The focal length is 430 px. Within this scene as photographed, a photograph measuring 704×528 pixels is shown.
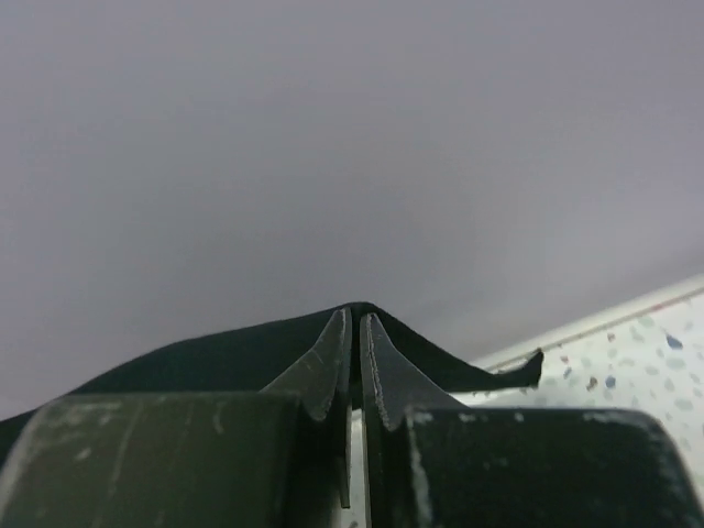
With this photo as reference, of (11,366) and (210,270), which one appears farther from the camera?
(11,366)

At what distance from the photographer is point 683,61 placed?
372 millimetres

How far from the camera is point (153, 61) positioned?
35.5 cm

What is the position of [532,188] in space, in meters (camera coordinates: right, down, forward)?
(0.184, -0.088, 0.462)

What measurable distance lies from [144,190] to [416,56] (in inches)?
11.78

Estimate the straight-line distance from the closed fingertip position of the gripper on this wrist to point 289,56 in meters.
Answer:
0.291

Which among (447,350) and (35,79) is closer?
(35,79)

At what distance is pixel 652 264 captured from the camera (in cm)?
55.5

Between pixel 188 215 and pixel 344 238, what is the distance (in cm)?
17.4

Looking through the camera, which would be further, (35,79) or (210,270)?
(210,270)

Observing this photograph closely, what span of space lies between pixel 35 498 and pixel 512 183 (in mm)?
476

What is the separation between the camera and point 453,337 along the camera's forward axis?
65.0cm

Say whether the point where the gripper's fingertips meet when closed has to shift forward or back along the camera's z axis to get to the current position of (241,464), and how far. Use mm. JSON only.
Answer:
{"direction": "back", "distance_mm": 118}

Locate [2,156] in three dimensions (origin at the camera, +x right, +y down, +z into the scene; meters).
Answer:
(-0.344, -0.110, 0.411)

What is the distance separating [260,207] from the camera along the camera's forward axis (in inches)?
18.35

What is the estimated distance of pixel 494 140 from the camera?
41.9cm

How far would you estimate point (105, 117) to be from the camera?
0.387 m

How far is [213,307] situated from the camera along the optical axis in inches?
22.90

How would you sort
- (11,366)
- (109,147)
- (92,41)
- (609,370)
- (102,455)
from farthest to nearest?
(11,366), (609,370), (109,147), (92,41), (102,455)

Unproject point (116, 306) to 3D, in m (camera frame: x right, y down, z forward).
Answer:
(-0.326, 0.047, 0.572)

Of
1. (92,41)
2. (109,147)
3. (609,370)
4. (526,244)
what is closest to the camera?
(92,41)

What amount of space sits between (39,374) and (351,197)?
603 millimetres

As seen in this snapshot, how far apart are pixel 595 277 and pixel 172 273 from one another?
1.784ft

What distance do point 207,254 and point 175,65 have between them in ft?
0.716

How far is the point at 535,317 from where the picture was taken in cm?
62.4

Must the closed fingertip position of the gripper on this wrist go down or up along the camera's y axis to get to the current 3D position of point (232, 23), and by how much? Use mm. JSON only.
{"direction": "up", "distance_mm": 213}

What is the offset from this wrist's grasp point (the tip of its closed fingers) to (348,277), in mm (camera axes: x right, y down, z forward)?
(-15, -9, 401)
